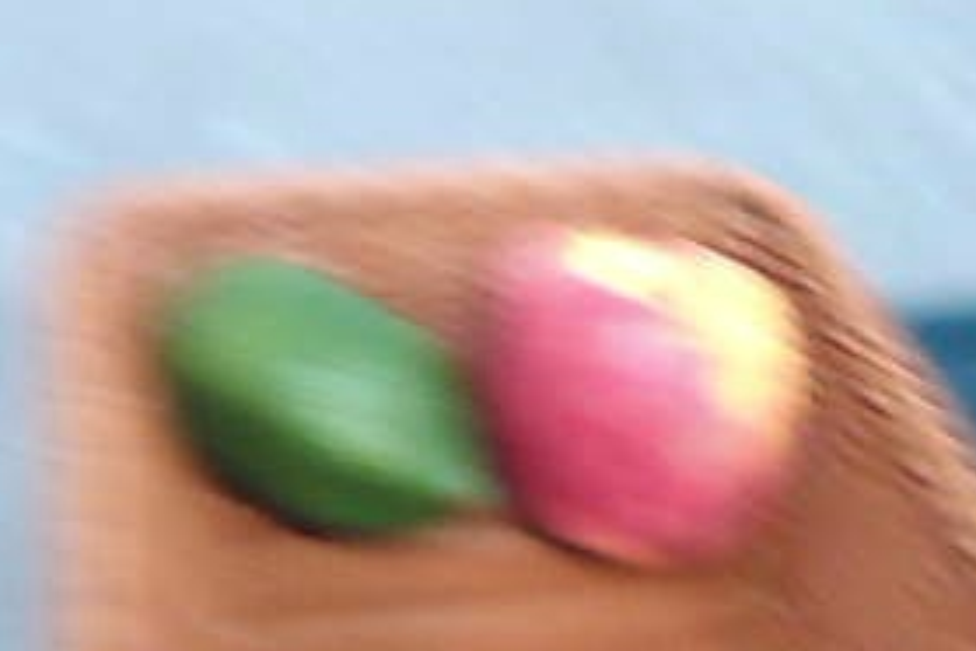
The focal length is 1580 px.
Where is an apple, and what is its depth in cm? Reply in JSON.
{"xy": [638, 362], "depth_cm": 34.5}
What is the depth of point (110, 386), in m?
0.359
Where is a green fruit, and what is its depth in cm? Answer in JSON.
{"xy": [320, 400], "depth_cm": 35.9}
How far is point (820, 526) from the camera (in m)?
0.373
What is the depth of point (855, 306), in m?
0.388
